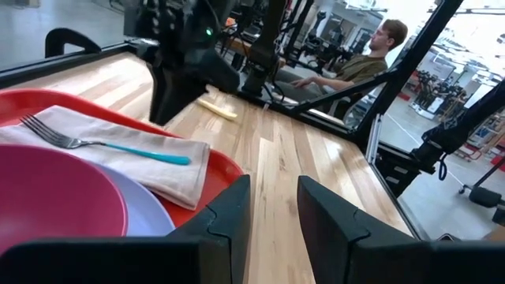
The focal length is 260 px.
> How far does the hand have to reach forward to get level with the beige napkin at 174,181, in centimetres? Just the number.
20.0
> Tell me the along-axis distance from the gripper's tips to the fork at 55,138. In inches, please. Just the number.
8.1
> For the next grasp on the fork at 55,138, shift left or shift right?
left
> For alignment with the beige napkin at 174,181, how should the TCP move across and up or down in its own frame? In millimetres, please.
left 114, down 104
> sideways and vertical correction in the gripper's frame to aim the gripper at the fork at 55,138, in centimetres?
left 26.1, down 4.7
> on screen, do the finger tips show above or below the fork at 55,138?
below
